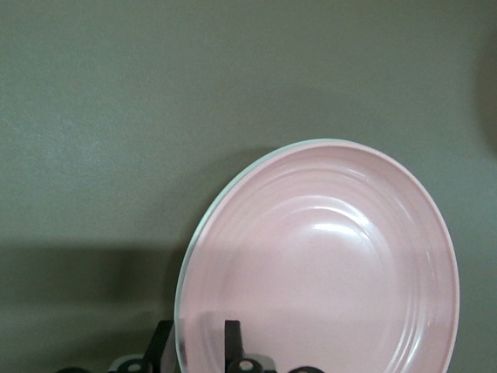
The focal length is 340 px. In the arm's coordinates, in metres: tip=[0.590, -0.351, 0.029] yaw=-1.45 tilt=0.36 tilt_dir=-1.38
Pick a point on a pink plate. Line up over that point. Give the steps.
Pink plate: pixel (323, 250)
Spot straight below the gripper: (191, 329)
Gap right in the picture ≈ 0.090 m
Gap up in the picture ≈ 0.033 m
Picture right, in the arm's axes = (cos(yaw), sin(yaw)) = (cos(-1.45), sin(-1.45)) = (0.121, -0.993)
Picture up, in the arm's axes = (-sin(yaw), cos(yaw)) = (0.993, 0.121)
Move = gap right * picture right + gap up * picture up = 0.090 * (0.121, -0.993) + 0.033 * (0.993, 0.121) = (0.044, -0.085) m
New position = tip + move = (0.590, -0.351) + (0.044, -0.085) = (0.634, -0.436) m
Length of the move = sqrt(0.044^2 + (-0.085)^2) = 0.096 m
Lined up before moving (within 0.02 m)? 0.096 >= 0.02, so no
